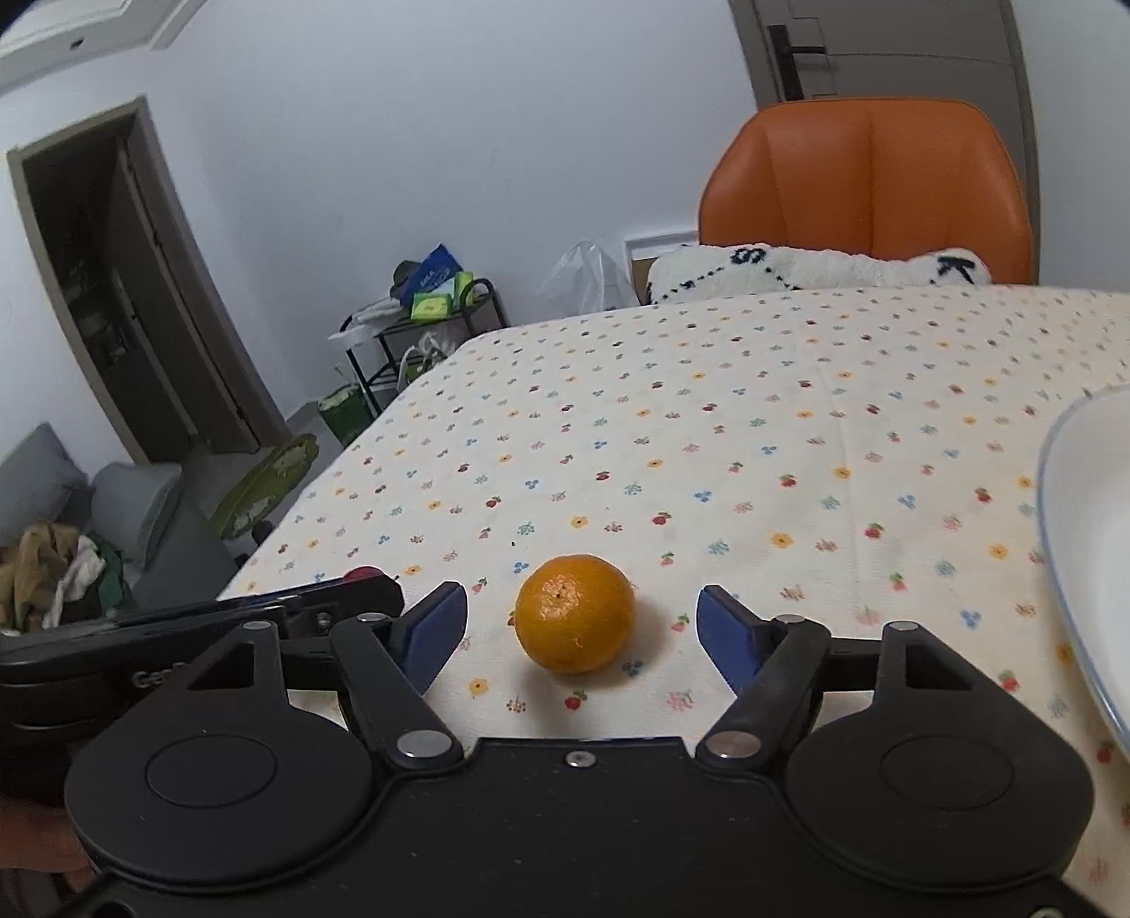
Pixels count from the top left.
* **true width of the orange:** 40 mm
